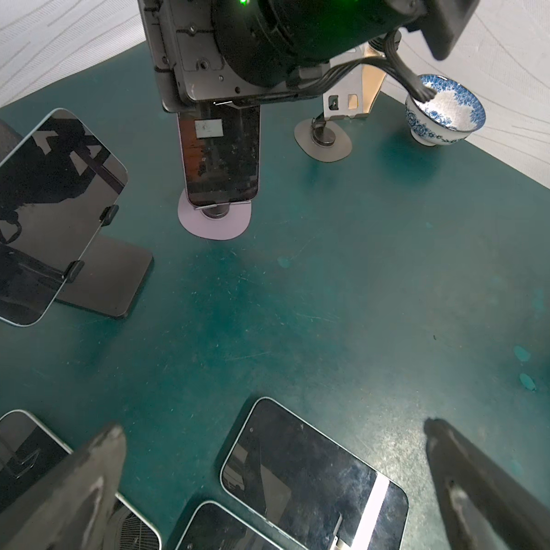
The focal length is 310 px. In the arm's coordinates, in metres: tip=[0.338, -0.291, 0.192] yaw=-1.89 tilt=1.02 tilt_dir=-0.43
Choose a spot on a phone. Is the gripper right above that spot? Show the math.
Phone: pixel (299, 480)
Spot straight below the gripper: (234, 455)
Error right in the image ≈ 0.053 m
Error up in the image ≈ -0.016 m
Image right, in the arm's axes = (cos(yaw), sin(yaw)) = (cos(-1.89), sin(-1.89)) = (-0.314, -0.949)
Image up, in the arm's axes = (-sin(yaw), cos(yaw)) = (0.949, -0.314)
Move = error right * image right + error up * image up = 0.053 * (-0.314, -0.949) + (-0.016) * (0.949, -0.314) = (-0.032, -0.045) m
Target = tip + move = (0.338, -0.291) + (-0.032, -0.045) = (0.306, -0.336) m
Distance to move = sqrt((-0.032)^2 + (-0.045)^2) = 0.055 m
Lined up (within 0.02 m)? 0.055 >= 0.02, so no
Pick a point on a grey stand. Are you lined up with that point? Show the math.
Grey stand: pixel (321, 136)
Spot straight below the gripper: (234, 455)
Error right in the image ≈ 0.102 m
Error up in the image ≈ 0.369 m
Image right, in the arm's axes = (cos(yaw), sin(yaw)) = (cos(-1.89), sin(-1.89)) = (-0.314, -0.949)
Image up, in the arm's axes = (-sin(yaw), cos(yaw)) = (0.949, -0.314)
Move = error right * image right + error up * image up = 0.102 * (-0.314, -0.949) + 0.369 * (0.949, -0.314) = (0.318, -0.213) m
Target = tip + move = (0.338, -0.291) + (0.318, -0.213) = (0.656, -0.504) m
Distance to move = sqrt(0.318^2 + (-0.213)^2) = 0.383 m
Lined up (within 0.02 m)? 0.383 >= 0.02, so no
